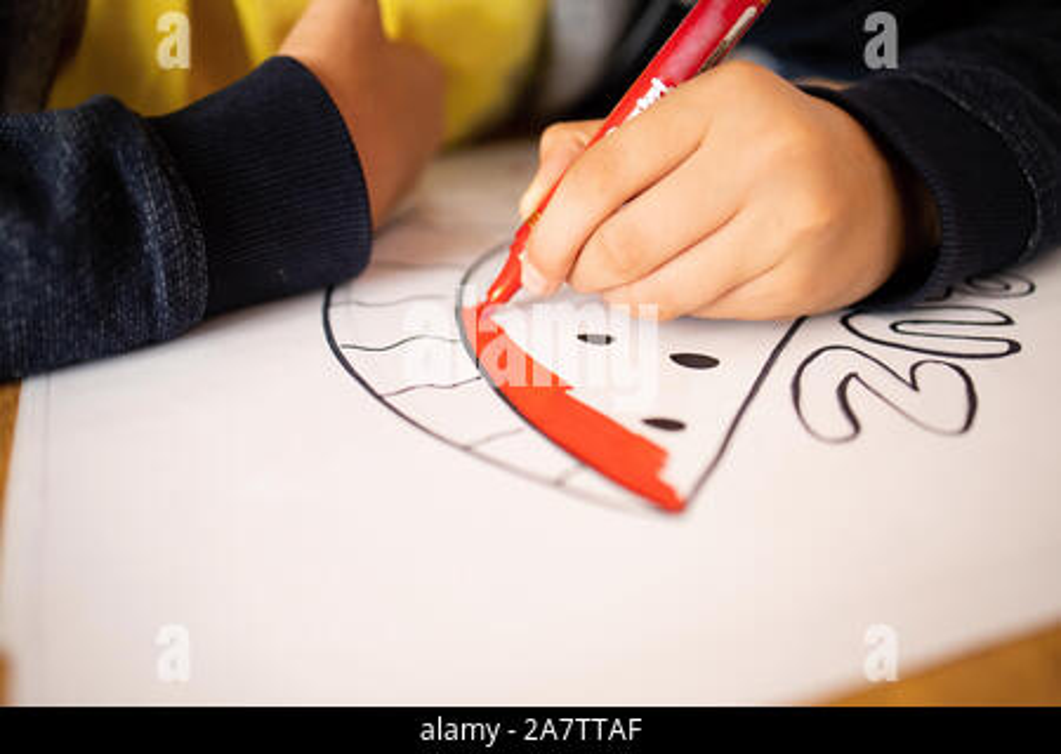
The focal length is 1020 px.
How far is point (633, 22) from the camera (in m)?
0.43
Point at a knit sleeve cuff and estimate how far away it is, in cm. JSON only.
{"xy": [272, 187], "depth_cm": 29.9}
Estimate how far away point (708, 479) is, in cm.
24.2
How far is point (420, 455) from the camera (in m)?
0.25
